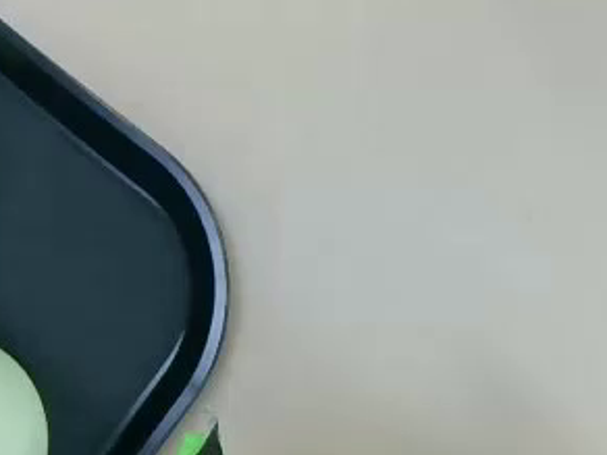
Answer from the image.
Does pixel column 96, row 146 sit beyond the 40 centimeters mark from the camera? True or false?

False.

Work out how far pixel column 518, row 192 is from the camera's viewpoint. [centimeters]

25.5

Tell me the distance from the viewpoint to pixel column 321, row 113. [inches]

10.3

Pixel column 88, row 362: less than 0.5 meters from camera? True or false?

True.

